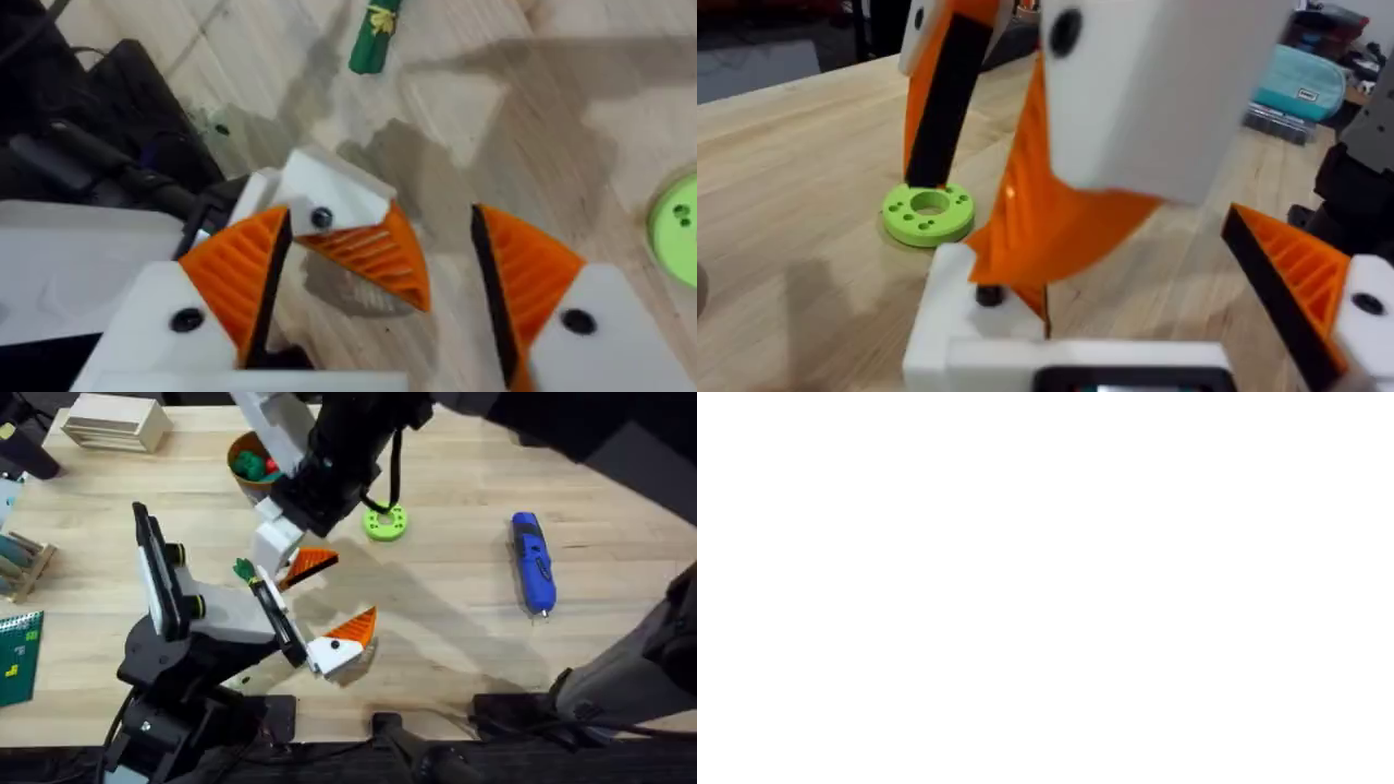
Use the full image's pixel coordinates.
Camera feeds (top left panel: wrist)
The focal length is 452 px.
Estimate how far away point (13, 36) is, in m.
0.443
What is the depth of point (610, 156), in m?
0.330
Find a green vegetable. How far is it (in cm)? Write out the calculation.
Location: (379, 28)
Edges: (362, 22), (394, 32)
Apparent size = √((394 − 362)² + (32 − 22)²) = 34 px
Real size ≈ 2.6 cm
Distance from the camera = focal length × real size ÷ apparent size = 452 × 2.6 ÷ 34 = 34.6 cm
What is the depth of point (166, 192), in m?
0.232
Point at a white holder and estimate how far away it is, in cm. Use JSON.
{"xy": [330, 196], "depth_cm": 20.7}
